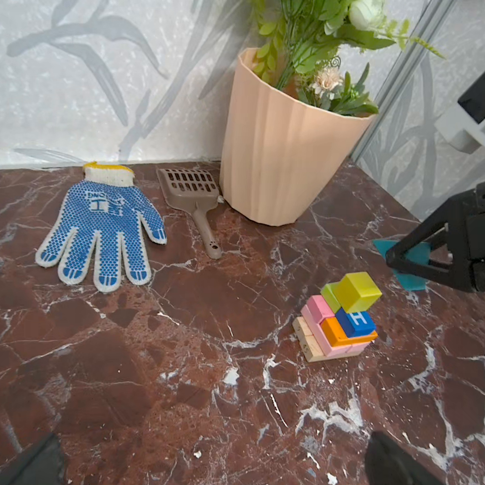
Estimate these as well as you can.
(1) If you slide a sheet of paper up over the printed photo from its bottom edge, which of the orange block at [334, 334] or the blue dotted glove gets hidden first?
Solution: the orange block
(2) If this photo were turned upside down, would the blue dotted glove show up to the left or right of the orange block at [334, 334]?
Solution: right
(3) Pushing a blind up over this picture from the bottom, which disappears first: the yellow cube at [356, 290] or the blue dotted glove?
Solution: the yellow cube
(4) To slide the blue dotted glove toward the yellow cube at [356, 290], which way should I push it, left or right, from the camera's view?
Solution: right
